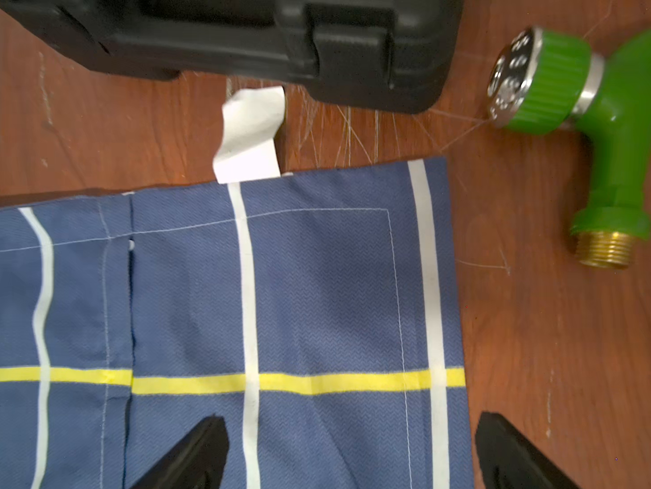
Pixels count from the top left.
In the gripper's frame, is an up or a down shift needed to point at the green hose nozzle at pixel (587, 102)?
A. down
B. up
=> B
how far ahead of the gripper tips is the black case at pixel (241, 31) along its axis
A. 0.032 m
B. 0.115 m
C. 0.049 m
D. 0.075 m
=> B
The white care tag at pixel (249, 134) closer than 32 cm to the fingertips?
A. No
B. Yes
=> B
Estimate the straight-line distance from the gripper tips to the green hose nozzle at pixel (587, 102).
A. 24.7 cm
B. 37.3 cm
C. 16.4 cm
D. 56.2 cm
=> C
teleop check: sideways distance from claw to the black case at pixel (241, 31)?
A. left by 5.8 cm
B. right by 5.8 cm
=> A
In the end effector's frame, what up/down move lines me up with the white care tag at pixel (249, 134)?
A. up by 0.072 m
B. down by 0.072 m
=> A
